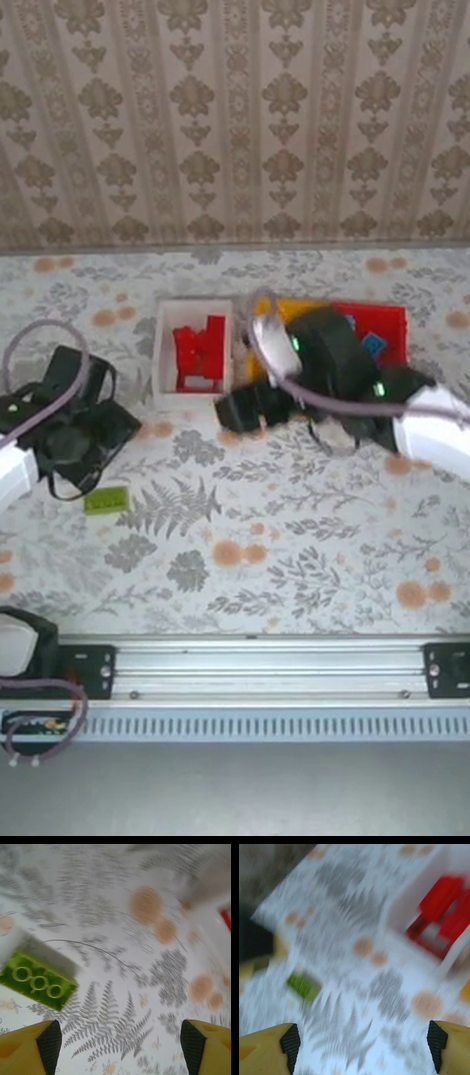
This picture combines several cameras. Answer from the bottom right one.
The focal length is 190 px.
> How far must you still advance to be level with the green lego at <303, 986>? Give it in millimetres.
214
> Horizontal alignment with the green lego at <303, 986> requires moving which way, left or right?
left
